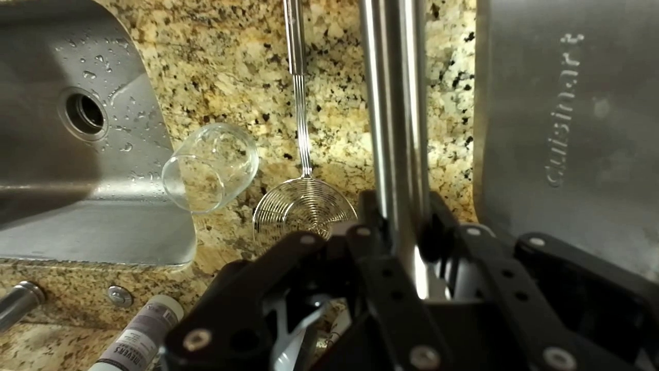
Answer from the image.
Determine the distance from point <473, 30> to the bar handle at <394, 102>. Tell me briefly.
Somewhere around 29.9 cm.
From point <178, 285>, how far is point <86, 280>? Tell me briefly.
About 17.6 cm, straight-line.
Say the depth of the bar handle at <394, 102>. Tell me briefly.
Its depth is about 12.6 cm.
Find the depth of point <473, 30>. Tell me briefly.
Depth: 37.0 cm.
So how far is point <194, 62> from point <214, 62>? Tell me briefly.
Straight line: 2.6 cm.
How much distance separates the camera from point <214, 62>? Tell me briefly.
It's about 43.1 cm away.
